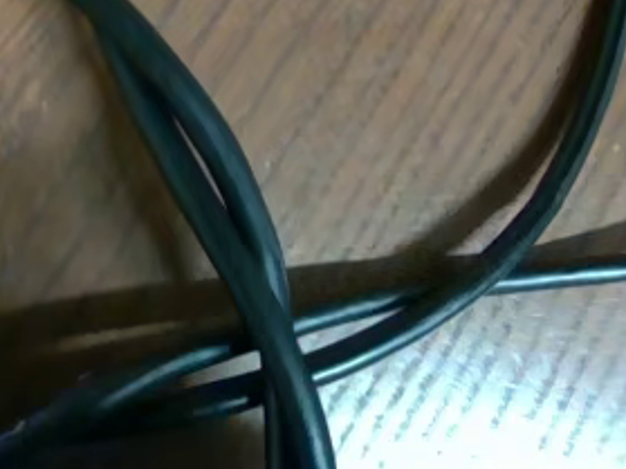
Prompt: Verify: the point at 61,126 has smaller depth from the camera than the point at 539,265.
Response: Yes

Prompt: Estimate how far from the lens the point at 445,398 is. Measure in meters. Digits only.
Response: 0.11

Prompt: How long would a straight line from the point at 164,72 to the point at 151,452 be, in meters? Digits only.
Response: 0.05

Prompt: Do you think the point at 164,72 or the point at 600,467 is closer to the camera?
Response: point at 164,72

